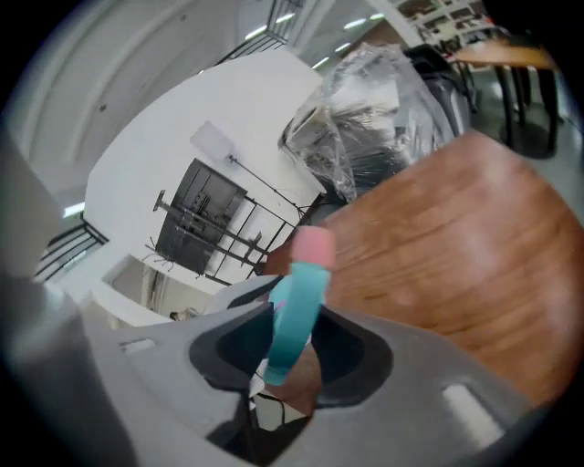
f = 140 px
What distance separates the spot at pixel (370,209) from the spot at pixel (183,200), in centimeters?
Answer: 159.8 centimetres
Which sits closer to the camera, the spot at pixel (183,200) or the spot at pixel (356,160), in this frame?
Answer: the spot at pixel (356,160)
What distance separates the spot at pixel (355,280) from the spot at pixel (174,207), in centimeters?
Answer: 168.1 centimetres
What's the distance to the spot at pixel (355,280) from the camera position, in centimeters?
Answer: 29.5 centimetres
